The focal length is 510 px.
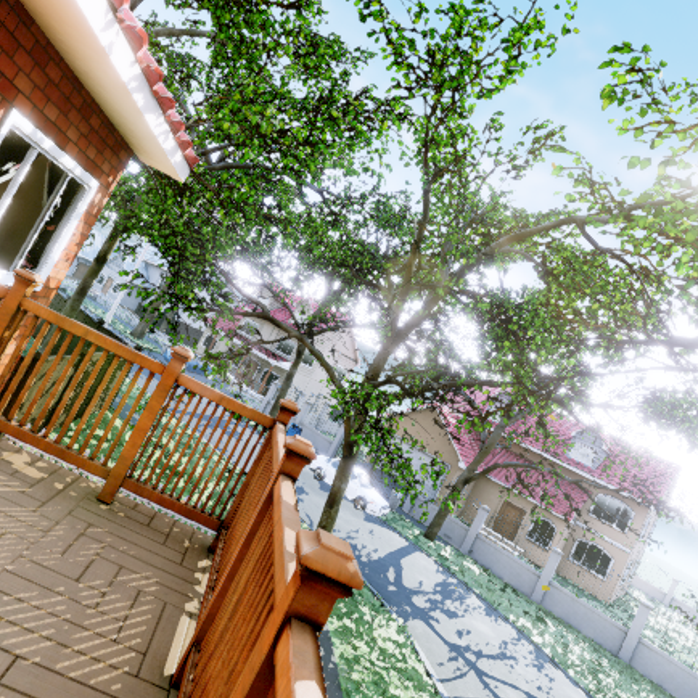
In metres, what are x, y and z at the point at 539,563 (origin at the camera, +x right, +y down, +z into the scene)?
(11.27, 12.65, 32.19)

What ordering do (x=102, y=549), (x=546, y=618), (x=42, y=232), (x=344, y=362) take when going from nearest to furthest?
1. (x=102, y=549)
2. (x=42, y=232)
3. (x=546, y=618)
4. (x=344, y=362)

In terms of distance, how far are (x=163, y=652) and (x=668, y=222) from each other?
564cm

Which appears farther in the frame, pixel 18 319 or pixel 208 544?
pixel 208 544

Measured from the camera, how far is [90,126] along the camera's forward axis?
16.2 feet

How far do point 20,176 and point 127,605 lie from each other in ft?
12.3

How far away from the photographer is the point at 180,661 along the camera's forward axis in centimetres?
221

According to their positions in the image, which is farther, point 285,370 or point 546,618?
point 285,370

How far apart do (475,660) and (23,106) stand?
53.7ft

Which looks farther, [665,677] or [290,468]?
[665,677]

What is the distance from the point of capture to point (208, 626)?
2.18m

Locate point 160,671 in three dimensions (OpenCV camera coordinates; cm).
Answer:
(-79, 133, 221)

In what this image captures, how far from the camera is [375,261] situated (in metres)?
16.1

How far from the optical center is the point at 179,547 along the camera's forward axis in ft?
10.8

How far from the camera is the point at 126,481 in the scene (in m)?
3.36

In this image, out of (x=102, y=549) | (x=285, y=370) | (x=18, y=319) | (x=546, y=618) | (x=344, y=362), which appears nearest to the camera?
(x=102, y=549)

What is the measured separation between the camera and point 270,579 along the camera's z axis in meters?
1.56

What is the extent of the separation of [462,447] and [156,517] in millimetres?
31067

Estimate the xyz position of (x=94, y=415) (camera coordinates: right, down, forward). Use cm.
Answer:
(-895, 226, 1784)

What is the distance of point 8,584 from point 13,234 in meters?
5.14

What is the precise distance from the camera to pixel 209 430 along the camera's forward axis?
24.8 meters

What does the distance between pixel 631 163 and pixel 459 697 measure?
12.4 m

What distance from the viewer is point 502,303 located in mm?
12868
